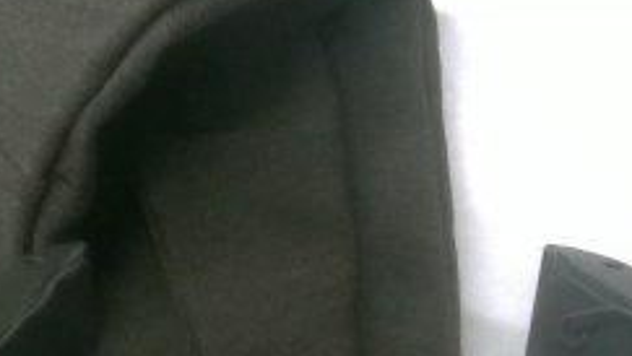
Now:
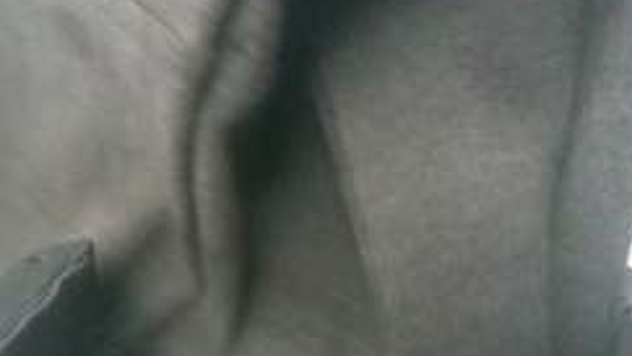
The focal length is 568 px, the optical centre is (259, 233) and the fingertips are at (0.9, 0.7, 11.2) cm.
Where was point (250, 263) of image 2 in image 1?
[89, 340]
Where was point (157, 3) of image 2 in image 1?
[2, 141]
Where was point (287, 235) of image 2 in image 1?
[119, 318]
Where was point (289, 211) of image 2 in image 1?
[121, 299]
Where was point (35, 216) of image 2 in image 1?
out of view
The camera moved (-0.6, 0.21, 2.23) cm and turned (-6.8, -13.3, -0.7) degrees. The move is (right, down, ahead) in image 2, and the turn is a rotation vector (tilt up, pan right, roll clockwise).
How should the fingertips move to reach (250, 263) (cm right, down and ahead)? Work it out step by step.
In image 1: (89, 340)
Lens distortion: small
Corrected for the turn = (89, 340) rotated by (6.8, 13.3, 0.7) degrees = (226, 267)
Parallax in x = 226 - 250 = -24 px
Pixels from centre = 226 - 259 = -33 px
Depth = (focal length × move right - pixels from centre × move ahead) / parallax = (568 × (-0.6) - (-33) × 2.23) / (-24) = (-340.8 - (-73.59)) / (-24) = -267.21 / (-24) = 11.1 cm
Right of the camera = (x - centre x) × depth / focal length = (250 - 259) × 11.1 / 568 = -0.2 cm
Down from the camera = (y - centre y) × depth / focal length = (263 - 233) × 11.1 / 568 = 0.6 cm
Offset = (right, down, depth) - fingertips = (-0.2, 0.6, 11.1) - (0.9, 0.7, 11.2) = (-1.1, -0.1, -0.1) cm
Would closing now pinch that exact spot? yes
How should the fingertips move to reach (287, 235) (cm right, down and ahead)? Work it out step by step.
In image 1: (119, 318)
Lens distortion: small
Corrected for the turn = (119, 318) rotated by (6.8, 13.3, 0.7) degrees = (254, 247)
Parallax in x = 254 - 287 = -33 px
Pixels from centre = 254 - 259 = -5 px
Depth = (focal length × move right - pixels from centre × move ahead) / parallax = (568 × (-0.6) - (-5) × 2.23) / (-33) = (-340.8 - (-11.15)) / (-33) = -329.65 / (-33) = 10.0 cm
Right of the camera = (x - centre x) × depth / focal length = (287 - 259) × 10.0 / 568 = 0.5 cm
Down from the camera = (y - centre y) × depth / focal length = (235 - 233) × 10.0 / 568 = 0.0 cm
Offset = (right, down, depth) - fingertips = (0.5, 0.0, 10.0) - (0.9, 0.7, 11.2) = (-0.4, -0.7, -1.2) cm
Would closing now pinch that exact spot? yes
